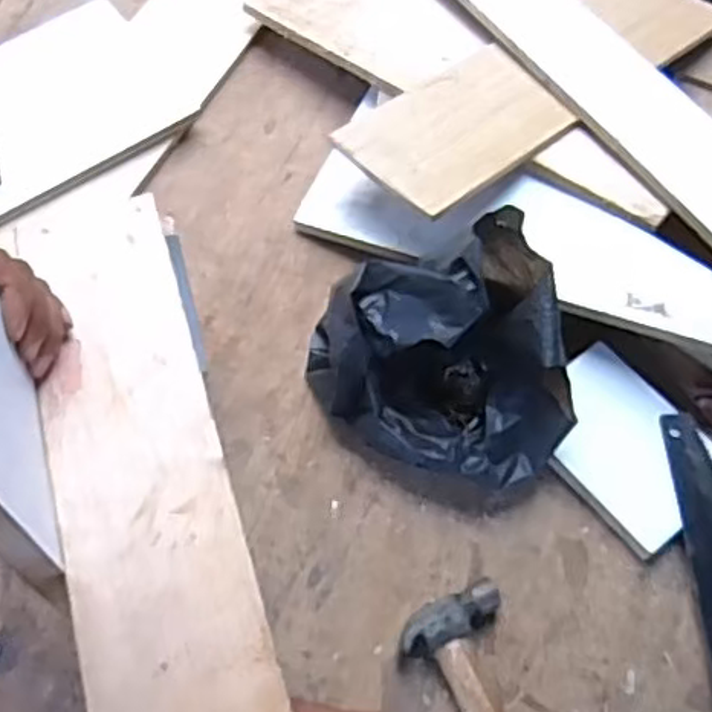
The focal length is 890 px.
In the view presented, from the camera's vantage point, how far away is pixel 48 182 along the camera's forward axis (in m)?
0.776

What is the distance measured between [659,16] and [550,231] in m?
0.327

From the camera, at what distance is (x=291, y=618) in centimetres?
65.7

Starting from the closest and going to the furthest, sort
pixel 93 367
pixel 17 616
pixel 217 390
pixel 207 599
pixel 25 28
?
pixel 207 599 < pixel 93 367 < pixel 17 616 < pixel 217 390 < pixel 25 28

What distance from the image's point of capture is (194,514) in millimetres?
453

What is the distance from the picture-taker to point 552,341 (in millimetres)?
660

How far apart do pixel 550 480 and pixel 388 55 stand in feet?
1.385

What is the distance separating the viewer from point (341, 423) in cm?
70.7

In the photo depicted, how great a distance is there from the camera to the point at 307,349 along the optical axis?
751 mm

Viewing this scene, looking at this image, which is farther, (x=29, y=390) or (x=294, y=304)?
(x=294, y=304)

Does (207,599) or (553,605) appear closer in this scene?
(207,599)

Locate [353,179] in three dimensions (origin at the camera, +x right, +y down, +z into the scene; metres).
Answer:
(-0.003, -0.160, 0.788)

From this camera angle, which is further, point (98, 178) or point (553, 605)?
point (98, 178)

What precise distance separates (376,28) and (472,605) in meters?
0.548

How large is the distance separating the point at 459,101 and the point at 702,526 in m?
0.402

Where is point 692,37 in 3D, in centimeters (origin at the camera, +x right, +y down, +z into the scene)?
(33.8, -32.3, 88.6)

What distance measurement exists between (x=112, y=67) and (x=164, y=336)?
461 mm

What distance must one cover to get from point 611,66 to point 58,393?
0.609 metres

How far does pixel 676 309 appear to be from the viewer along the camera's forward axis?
69.8cm

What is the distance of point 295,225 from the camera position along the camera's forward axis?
79.6 cm

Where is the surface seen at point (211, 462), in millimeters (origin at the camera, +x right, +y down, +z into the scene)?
(-76, 54, 465)

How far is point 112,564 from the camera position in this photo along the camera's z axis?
1.445 ft

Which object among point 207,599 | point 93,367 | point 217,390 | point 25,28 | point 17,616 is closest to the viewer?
point 207,599
